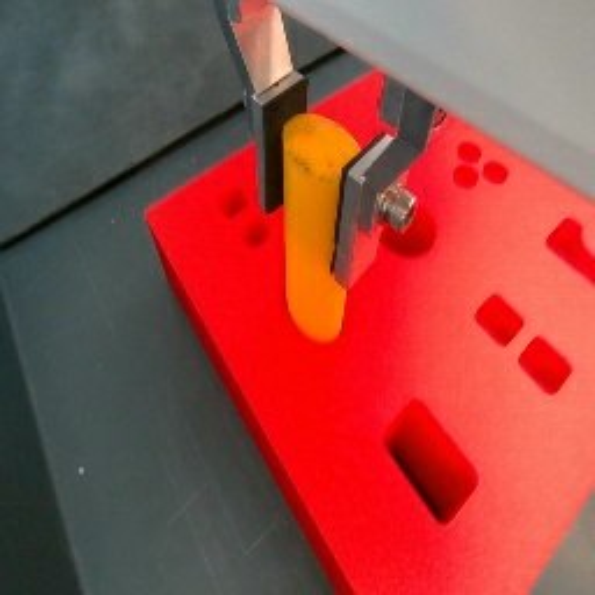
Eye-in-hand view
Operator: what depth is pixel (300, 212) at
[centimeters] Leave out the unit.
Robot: 13.3
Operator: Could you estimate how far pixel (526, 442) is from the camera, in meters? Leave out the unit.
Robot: 0.155
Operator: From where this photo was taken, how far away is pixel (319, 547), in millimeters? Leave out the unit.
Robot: 163
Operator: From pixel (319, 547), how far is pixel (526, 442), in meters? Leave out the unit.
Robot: 0.096
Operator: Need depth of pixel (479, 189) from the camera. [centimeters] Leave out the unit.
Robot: 22.6
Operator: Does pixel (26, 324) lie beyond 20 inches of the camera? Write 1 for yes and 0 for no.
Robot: 0
